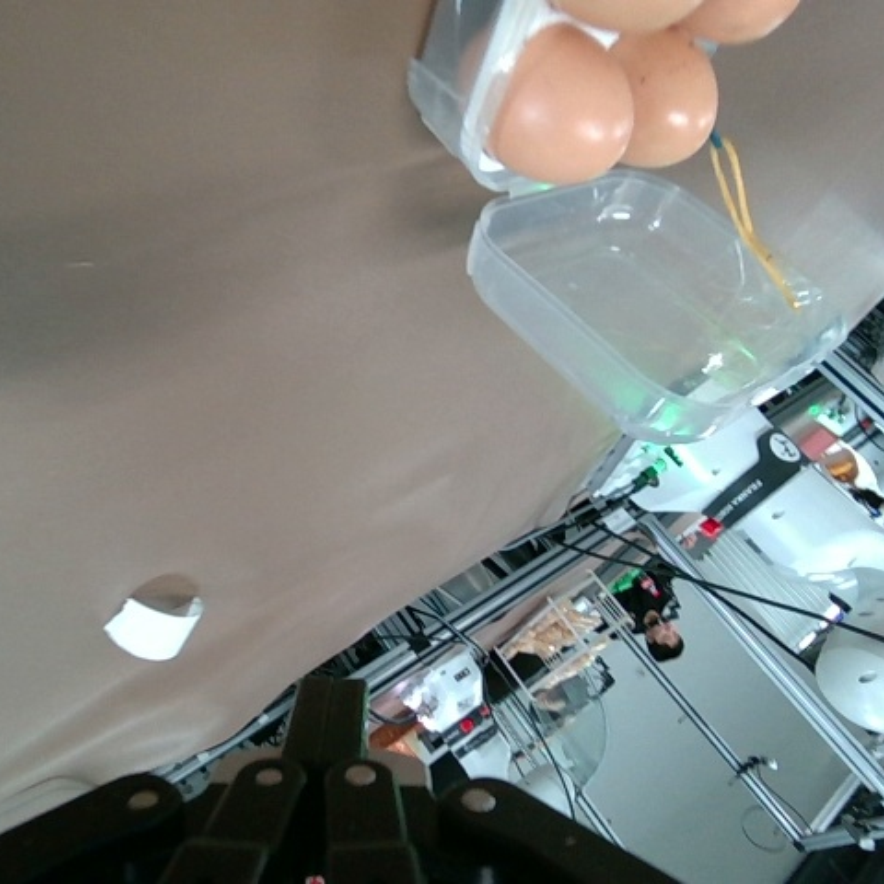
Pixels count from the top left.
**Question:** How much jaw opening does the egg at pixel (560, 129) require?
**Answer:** 38 millimeters.

